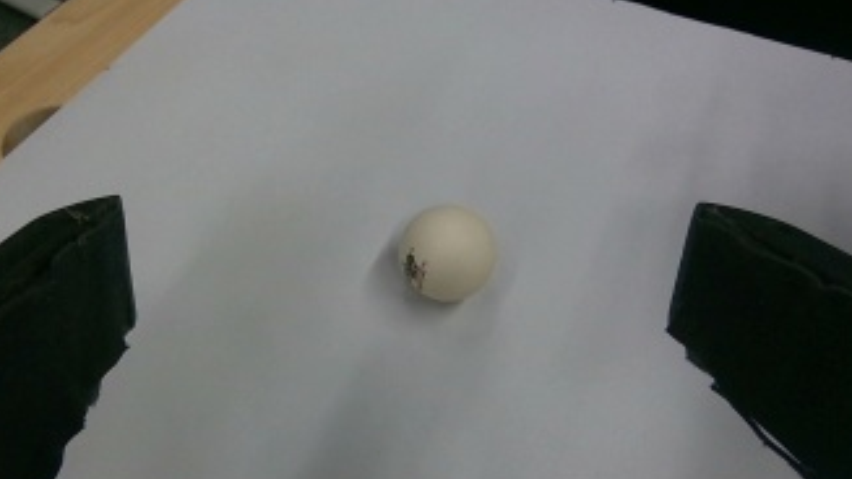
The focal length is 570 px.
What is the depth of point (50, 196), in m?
0.283
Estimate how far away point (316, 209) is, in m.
0.275
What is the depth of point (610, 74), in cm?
32.5
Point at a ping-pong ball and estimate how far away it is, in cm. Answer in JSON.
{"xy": [446, 246], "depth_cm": 22.1}
